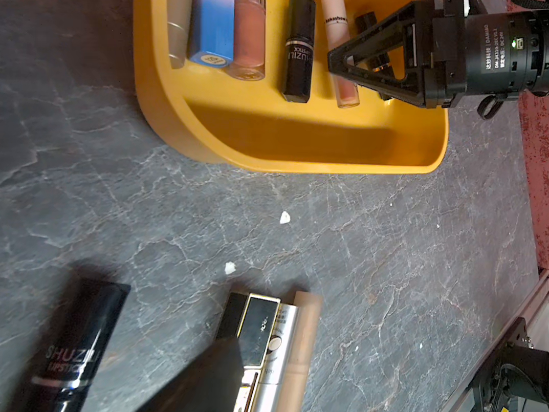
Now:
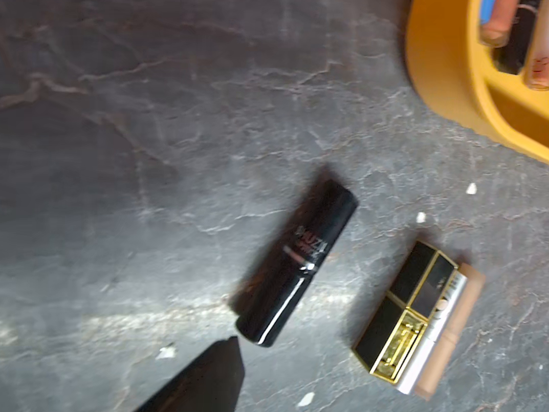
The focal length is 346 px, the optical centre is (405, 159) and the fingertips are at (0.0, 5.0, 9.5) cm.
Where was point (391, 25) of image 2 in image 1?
[116, 90]
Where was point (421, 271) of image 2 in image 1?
[236, 324]
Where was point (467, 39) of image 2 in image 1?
[168, 96]
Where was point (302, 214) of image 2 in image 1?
[50, 329]
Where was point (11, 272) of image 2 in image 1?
out of view
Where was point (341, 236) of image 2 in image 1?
[117, 331]
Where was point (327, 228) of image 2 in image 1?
[89, 333]
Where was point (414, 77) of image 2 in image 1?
[161, 136]
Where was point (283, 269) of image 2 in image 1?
[35, 404]
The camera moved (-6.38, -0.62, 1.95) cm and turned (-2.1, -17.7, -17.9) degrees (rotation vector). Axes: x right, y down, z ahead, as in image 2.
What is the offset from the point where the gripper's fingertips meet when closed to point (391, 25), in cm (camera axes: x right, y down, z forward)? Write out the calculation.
In image 1: (116, 90)
Lens distortion: small
Corrected for the turn = (116, 90) rotated by (2.1, 17.7, 17.9) degrees = (290, 32)
Disparity in x = 290 − 391 = -101 px
Pixels from centre = 290 − 405 = -115 px
Depth = (focal length × move right − pixels from centre × move ahead) / disparity = (346 × (-6.38) − (-115) × 1.95) / (-101) = (-2207.48 − (-224.25)) / (-101) = -1983.23 / (-101) = 19.6 cm
Right of the camera ≈ -0.8 cm
Down from the camera ≈ -7.2 cm
Offset = (right, down, depth) − fingertips = (-0.8, -7.2, 19.6) − (0.0, 5.0, 9.5) = (-0.8, -12.2, 10.1) cm
Would the fingertips close on that exact spot? no
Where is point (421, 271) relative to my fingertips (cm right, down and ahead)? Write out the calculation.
In image 1: (236, 324)
Lens distortion: small
Corrected for the turn = (236, 324) rotated by (2.1, 17.7, 17.9) degrees = (320, 255)
Disparity in x = 320 − 421 = -101 px
Pixels from centre = 320 − 405 = -85 px
Depth = (focal length × move right − pixels from centre × move ahead) / disparity = (346 × (-6.38) − (-85) × 1.95) / (-101) = (-2207.48 − (-165.75)) / (-101) = -2041.73 / (-101) = 20.2 cm
Right of the camera ≈ 1.0 cm
Down from the camera ≈ 6.1 cm
Offset = (right, down, depth) − fingertips = (1.0, 6.1, 20.2) − (0.0, 5.0, 9.5) = (1.0, 1.1, 10.7) cm
Would the fingertips close on that exact spot? no
